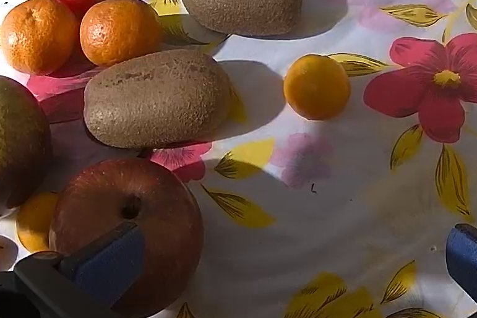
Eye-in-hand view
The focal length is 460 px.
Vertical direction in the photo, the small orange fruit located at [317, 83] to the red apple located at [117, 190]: down.
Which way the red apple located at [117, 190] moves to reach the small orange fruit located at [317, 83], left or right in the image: right.
